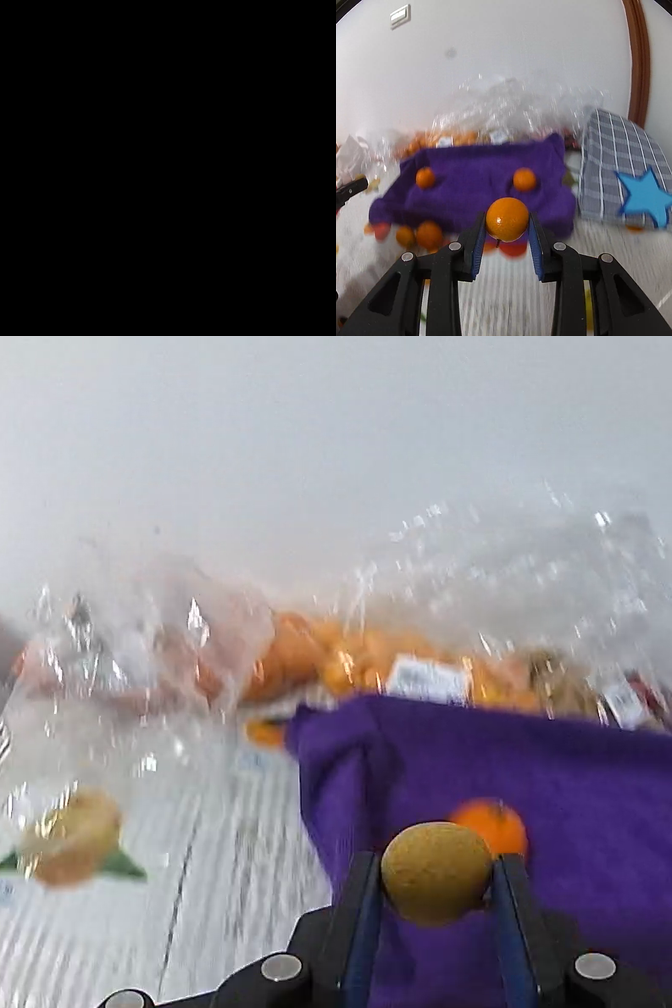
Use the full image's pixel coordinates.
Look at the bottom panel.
Question: Compute the norm of the vector from the spot at pixel (521, 641) to the purple towel at (612, 808).
Answer: approx. 162 millimetres

Question: Need depth of the brown-green kiwi at (436, 871) from the camera.
Answer: approx. 107 millimetres

Question: distance from camera to the purple towel at (612, 808)?
Answer: approx. 292 millimetres

Question: What's the camera's distance to the spot at pixel (581, 833)?
Answer: approx. 274 millimetres

Question: Range to the spot at pixel (116, 623)?
Answer: approx. 318 millimetres

Question: For this image, is the spot at pixel (521, 641) less than 300 millimetres away from the camera? Return a boolean.
Answer: false

